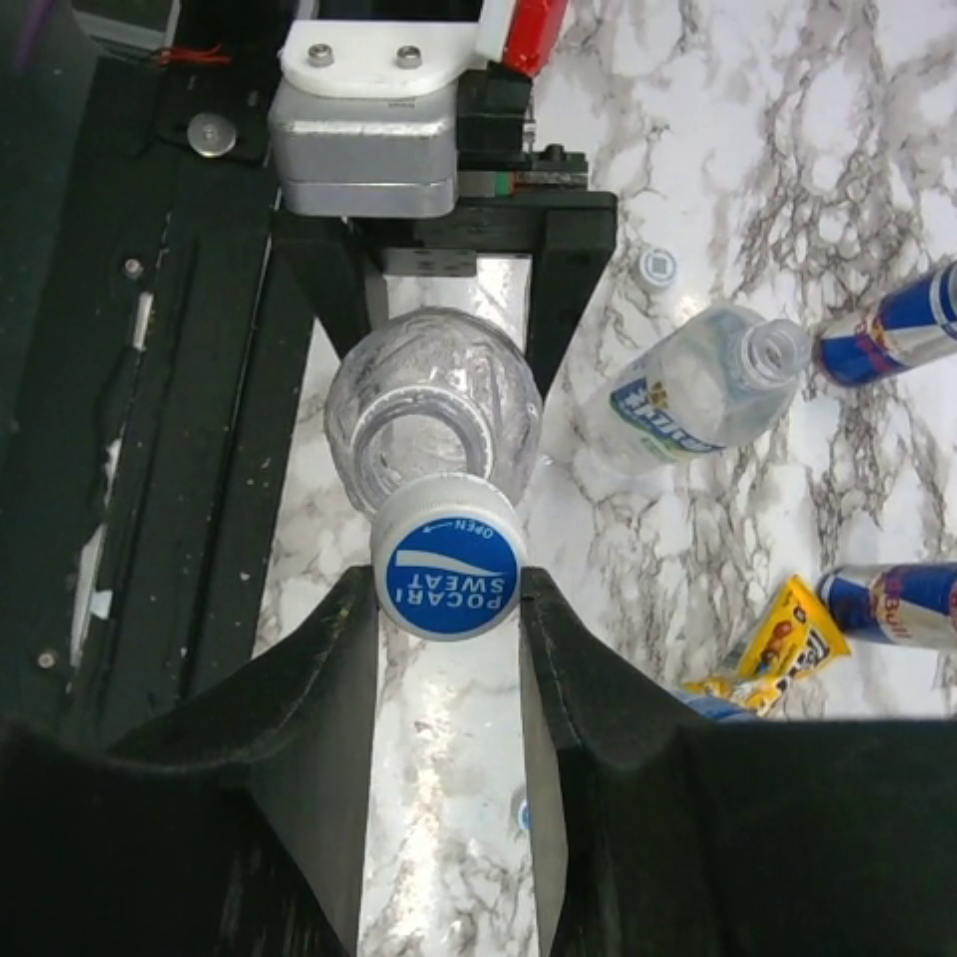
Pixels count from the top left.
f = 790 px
Which is horizontally closer to the left edge of the image, the white bottle cap at column 449, row 553 or the yellow candy packet at column 794, row 638?
Answer: the white bottle cap
If I want a cropped picture showing the white bottle cap at column 449, row 553 without the yellow candy packet at column 794, row 638, should I cut from the left or right side?
Answer: right
